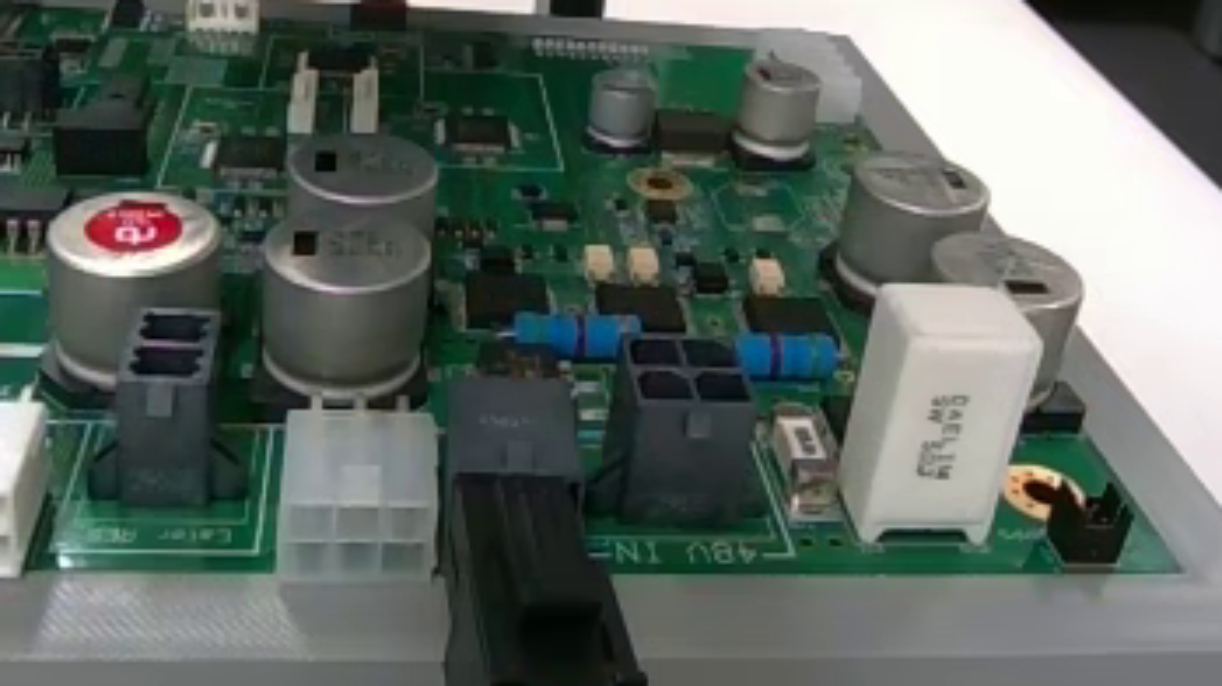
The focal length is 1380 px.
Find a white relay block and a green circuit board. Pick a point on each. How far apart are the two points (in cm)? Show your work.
White relay block: pixel (936, 411), depth ≈ 12.8 cm
Green circuit board: pixel (540, 183), depth ≈ 19.8 cm
Offset across the image ≈ 4.4 cm
Depth offset = 19.8 - 12.8 = 7.0 cm
Straight-line distance = √(offset across the image² + depth offset²) = √(4.4² + 7.0²) = 8.3 cm
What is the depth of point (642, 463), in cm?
12.9
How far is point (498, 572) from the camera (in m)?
0.112
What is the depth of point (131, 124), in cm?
19.0
